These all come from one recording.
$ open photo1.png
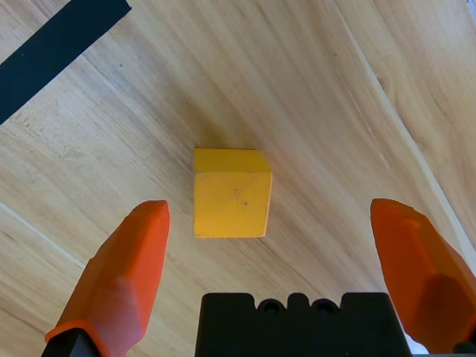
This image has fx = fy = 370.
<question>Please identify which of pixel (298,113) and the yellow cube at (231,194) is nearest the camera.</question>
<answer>the yellow cube at (231,194)</answer>
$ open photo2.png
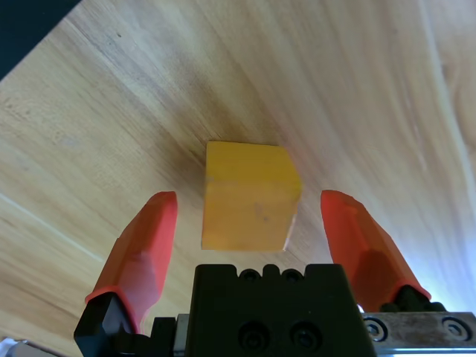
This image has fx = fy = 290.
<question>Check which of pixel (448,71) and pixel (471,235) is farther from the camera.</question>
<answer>pixel (471,235)</answer>
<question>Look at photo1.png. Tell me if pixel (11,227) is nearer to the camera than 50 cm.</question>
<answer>yes</answer>
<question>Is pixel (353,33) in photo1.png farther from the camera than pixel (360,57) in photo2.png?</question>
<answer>yes</answer>
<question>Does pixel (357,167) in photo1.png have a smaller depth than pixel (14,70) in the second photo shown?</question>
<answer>no</answer>
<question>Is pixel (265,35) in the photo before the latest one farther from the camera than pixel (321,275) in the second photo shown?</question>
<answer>yes</answer>
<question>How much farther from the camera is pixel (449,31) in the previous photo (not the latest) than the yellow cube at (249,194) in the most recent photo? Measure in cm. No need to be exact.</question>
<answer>10 cm</answer>
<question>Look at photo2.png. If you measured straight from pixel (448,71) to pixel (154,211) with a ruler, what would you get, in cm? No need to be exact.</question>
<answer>approximately 15 cm</answer>
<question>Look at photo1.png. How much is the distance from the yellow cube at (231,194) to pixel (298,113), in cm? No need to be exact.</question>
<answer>approximately 7 cm</answer>
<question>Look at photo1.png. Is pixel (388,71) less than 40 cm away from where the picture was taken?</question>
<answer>yes</answer>
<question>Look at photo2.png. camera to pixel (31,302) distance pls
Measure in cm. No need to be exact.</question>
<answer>approximately 20 cm</answer>
